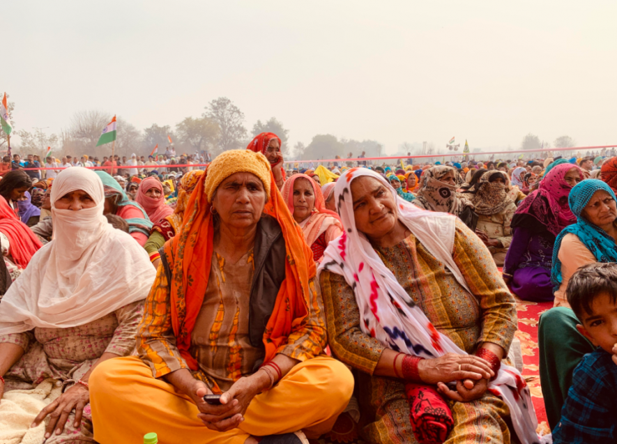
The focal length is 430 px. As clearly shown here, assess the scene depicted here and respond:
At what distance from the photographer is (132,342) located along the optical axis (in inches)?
93.7

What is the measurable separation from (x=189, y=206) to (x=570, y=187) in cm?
417

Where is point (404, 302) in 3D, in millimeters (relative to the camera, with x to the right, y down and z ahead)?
(475, 399, 2102)

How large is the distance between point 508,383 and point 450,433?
0.39 meters

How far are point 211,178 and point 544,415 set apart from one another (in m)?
2.32

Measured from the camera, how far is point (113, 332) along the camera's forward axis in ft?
8.20

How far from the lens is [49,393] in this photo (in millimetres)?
2336

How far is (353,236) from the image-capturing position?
2.23 meters

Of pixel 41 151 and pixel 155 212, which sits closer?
pixel 155 212

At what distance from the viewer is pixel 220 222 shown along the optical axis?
2.28 m

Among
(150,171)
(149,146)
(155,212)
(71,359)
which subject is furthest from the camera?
(149,146)

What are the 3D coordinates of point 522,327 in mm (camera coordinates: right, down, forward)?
(1981, 981, 3939)

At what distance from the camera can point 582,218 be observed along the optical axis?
10.8 feet

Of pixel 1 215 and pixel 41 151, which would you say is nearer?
pixel 1 215

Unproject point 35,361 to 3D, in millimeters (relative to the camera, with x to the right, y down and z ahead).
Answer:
(-1573, 803, 2449)

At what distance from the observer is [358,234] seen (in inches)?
88.4

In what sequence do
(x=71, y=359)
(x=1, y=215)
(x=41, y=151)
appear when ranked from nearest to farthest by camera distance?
(x=71, y=359), (x=1, y=215), (x=41, y=151)

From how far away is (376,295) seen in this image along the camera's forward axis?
84.2 inches

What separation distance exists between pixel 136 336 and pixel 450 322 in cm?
153

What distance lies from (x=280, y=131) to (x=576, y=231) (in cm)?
7650

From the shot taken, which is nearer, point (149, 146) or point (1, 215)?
point (1, 215)

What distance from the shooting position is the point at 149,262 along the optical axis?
2633 mm

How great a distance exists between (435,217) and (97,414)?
73.2 inches
